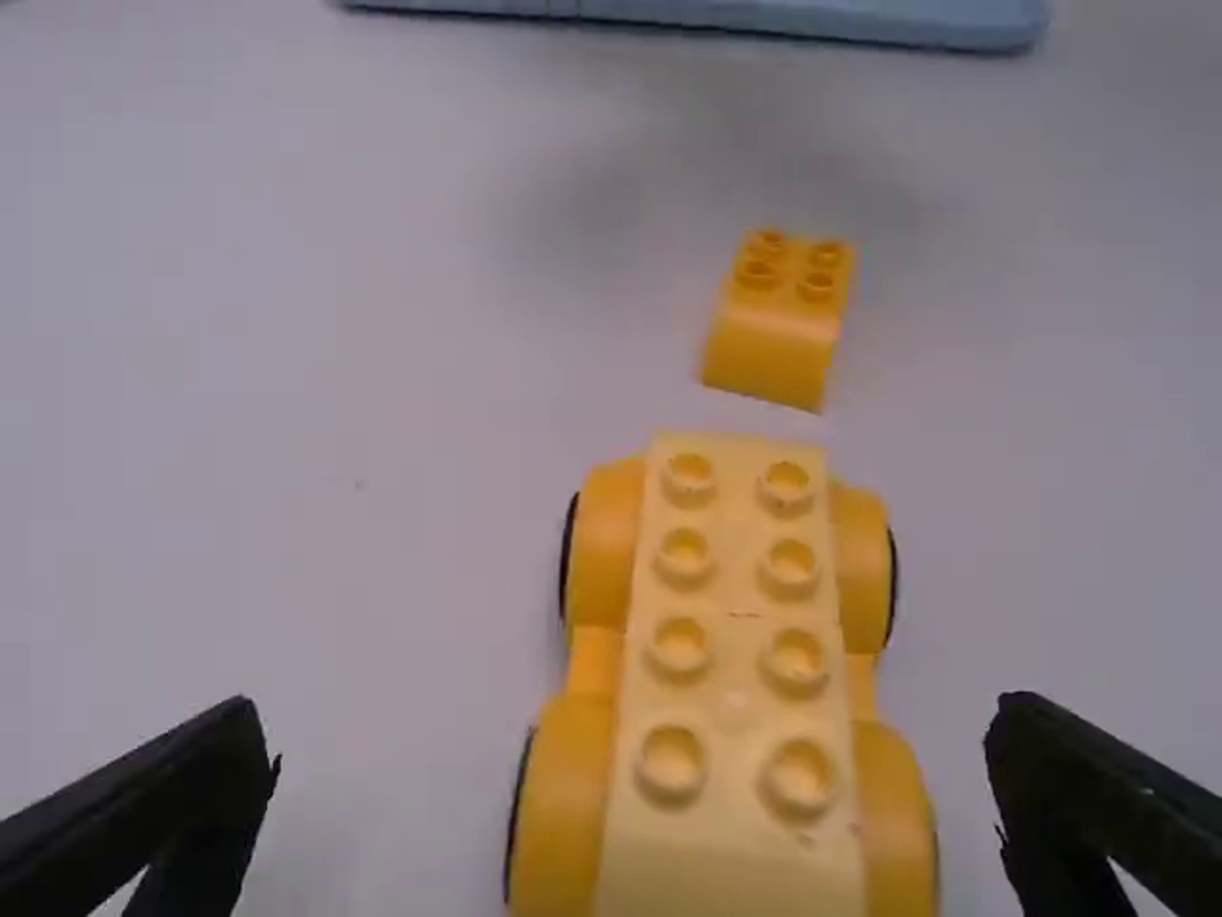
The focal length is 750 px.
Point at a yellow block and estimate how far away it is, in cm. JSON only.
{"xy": [774, 335], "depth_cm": 19.2}
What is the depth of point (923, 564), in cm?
16.6
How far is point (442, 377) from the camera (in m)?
0.20
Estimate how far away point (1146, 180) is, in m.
0.29
